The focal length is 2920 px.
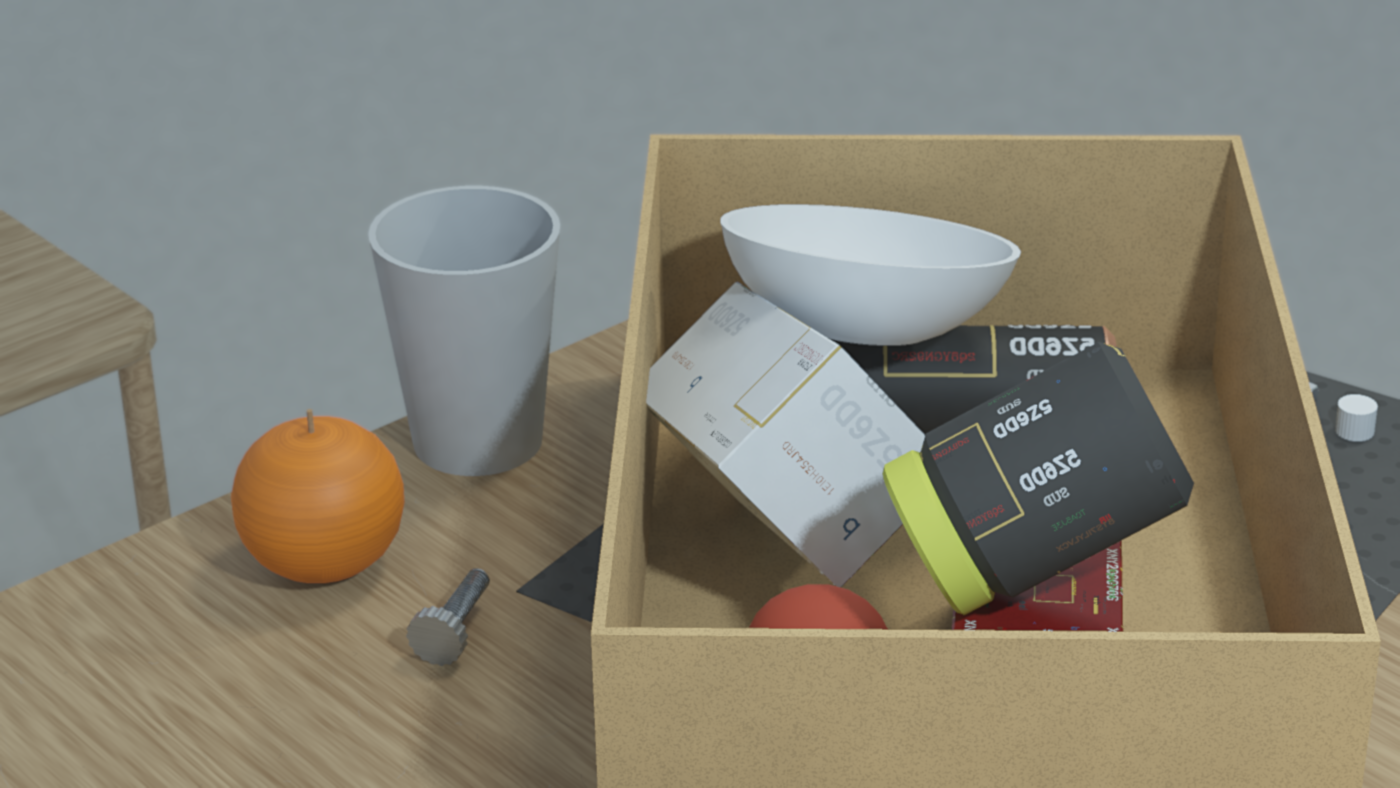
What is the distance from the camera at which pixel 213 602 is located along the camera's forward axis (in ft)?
3.941

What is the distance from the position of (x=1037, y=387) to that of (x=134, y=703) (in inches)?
14.97

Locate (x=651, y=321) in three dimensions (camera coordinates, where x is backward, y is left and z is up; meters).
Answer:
(-1.238, 0.021, 0.031)

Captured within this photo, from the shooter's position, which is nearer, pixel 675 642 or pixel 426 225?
pixel 675 642

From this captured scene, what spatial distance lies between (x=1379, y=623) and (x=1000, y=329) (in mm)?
210

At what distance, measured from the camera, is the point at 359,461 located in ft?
3.882

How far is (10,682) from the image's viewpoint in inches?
45.51

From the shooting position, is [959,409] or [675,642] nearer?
[675,642]

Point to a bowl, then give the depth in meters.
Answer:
(867, 287), 1.167 meters

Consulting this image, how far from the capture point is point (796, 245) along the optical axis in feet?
4.166

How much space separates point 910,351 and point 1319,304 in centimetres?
214.3

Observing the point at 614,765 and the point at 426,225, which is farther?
the point at 426,225

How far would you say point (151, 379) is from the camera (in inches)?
94.60

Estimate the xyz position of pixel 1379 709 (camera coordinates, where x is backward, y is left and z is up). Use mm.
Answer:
(-1127, -262, -122)

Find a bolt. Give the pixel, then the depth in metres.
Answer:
(445, 623), 1.149 metres

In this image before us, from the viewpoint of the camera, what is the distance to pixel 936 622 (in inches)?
46.25

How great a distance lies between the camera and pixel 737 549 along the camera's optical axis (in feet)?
4.009

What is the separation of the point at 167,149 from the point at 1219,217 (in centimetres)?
257.7

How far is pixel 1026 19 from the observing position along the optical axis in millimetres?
4011
